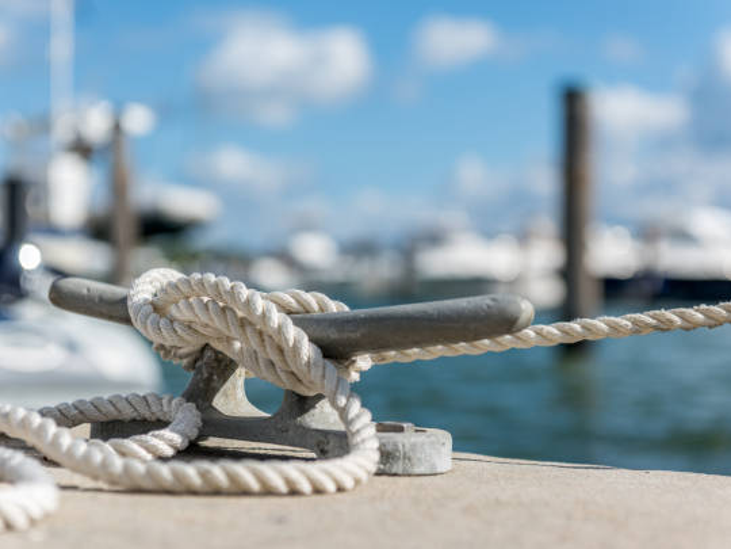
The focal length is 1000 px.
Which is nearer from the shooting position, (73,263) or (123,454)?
(123,454)

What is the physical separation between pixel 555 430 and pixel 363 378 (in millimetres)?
5997

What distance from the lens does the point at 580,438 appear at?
963 cm

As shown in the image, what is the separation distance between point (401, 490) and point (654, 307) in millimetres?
51836

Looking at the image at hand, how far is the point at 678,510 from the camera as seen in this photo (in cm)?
174

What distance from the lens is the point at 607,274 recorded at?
5714cm

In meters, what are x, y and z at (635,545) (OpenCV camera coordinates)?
(0.40, 0.40, 1.49)

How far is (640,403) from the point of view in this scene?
12520 millimetres

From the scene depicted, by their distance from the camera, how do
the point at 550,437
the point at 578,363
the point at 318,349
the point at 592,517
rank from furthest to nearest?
the point at 578,363
the point at 550,437
the point at 318,349
the point at 592,517

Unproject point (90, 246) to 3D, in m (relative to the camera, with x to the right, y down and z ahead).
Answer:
(-10.64, -1.10, 38.68)

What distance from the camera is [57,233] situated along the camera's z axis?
2808 cm

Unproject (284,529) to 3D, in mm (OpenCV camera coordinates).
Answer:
(-123, 390, 1533)

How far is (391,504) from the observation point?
1.73 m

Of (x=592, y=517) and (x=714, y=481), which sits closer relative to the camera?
(x=592, y=517)

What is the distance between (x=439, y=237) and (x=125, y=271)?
5948 centimetres

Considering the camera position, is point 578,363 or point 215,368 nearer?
point 215,368

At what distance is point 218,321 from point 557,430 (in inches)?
341

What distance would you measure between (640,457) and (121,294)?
6.88 m

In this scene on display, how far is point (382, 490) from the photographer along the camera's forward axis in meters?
1.86

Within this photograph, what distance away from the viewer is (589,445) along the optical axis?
360 inches

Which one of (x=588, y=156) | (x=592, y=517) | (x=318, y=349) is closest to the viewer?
(x=592, y=517)

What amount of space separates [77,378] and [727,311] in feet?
22.0

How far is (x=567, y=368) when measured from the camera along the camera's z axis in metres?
15.3
